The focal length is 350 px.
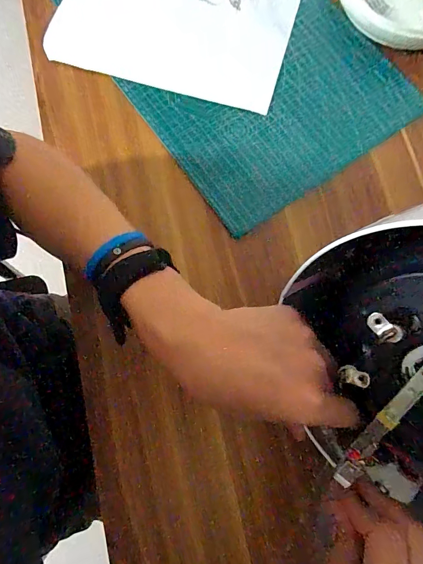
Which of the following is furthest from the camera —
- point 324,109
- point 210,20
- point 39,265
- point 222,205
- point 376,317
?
point 39,265

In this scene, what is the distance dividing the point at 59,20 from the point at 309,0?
315 millimetres

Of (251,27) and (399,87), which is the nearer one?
(399,87)

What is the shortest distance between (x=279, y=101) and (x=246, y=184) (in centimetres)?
11.2

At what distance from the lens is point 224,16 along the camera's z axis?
50.3 cm

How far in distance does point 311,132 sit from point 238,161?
0.323ft

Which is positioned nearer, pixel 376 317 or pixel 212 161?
pixel 376 317

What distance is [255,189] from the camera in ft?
1.376

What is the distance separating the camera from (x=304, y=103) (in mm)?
448

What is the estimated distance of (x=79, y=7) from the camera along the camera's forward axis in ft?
1.519

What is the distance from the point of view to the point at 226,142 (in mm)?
429

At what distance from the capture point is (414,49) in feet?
1.524

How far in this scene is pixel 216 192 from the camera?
41.2 centimetres

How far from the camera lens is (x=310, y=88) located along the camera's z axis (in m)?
0.454

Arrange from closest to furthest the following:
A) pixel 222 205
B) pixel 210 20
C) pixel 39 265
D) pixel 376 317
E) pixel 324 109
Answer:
pixel 376 317 < pixel 222 205 < pixel 324 109 < pixel 210 20 < pixel 39 265

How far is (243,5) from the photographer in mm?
494

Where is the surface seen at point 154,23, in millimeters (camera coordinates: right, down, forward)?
(-78, -339, 498)

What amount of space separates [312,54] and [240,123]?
12.9 centimetres

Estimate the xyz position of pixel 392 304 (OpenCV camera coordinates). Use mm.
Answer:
(113, 16, 225)

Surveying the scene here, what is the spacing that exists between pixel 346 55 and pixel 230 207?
250mm

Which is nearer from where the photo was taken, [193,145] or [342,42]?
[193,145]

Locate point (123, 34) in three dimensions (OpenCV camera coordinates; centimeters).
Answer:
(-11.8, -32.3, 49.0)

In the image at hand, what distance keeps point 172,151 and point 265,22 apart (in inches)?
10.03
